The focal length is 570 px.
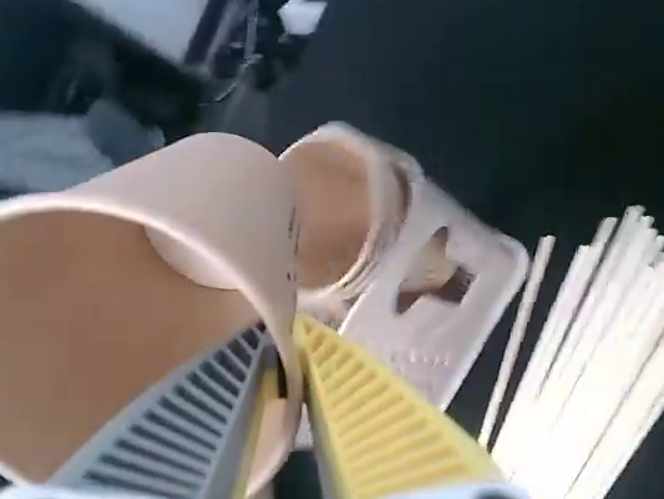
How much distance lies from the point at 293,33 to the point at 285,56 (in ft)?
0.284

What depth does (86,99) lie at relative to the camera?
4.659 ft

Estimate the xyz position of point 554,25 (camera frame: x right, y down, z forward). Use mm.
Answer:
(153, -154, 392)

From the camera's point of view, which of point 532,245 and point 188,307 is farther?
point 532,245

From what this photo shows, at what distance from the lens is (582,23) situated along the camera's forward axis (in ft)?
1.250

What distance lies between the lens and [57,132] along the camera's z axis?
87.4cm

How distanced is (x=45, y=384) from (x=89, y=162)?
30.01 inches

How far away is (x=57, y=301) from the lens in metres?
0.156

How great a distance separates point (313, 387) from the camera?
112mm

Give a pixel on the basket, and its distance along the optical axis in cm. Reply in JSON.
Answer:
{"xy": [434, 305], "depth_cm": 30.5}

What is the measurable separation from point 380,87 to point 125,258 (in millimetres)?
341

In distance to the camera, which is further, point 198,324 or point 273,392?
point 198,324

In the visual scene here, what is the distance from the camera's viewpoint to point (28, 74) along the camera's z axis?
4.295 ft

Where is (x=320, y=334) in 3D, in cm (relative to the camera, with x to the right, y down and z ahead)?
(-0.3, 1.9, 12.7)

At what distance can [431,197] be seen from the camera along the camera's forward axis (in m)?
0.261

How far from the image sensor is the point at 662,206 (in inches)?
12.94

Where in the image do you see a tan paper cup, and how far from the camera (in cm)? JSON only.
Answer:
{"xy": [117, 293], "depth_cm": 17.3}

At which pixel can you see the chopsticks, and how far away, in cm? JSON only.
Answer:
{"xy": [627, 342], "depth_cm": 32.0}

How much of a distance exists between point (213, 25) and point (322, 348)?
154.9cm

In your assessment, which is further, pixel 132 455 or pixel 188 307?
pixel 188 307
